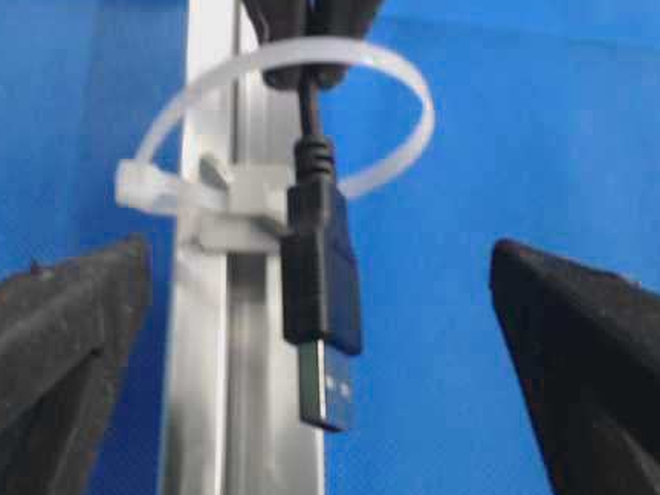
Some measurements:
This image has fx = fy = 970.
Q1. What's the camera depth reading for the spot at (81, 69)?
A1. 24.6 centimetres.

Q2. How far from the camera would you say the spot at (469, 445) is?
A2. 21.1 centimetres.

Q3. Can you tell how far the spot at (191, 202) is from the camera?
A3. 19.2 centimetres.

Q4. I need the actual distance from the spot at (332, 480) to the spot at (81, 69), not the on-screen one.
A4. 12.2 centimetres.

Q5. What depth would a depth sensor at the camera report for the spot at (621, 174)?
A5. 25.9 centimetres.

